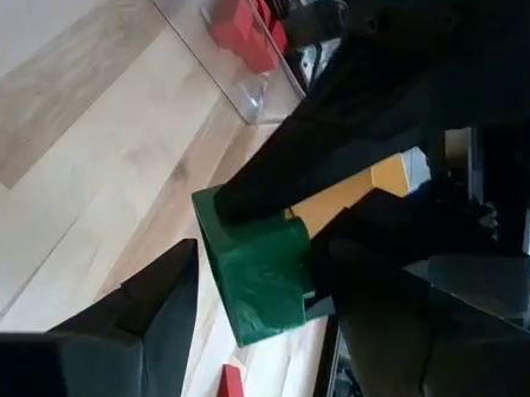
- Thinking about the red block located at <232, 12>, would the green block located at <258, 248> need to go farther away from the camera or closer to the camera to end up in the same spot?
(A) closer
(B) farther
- B
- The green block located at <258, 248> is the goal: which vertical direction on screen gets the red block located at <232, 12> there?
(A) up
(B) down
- B
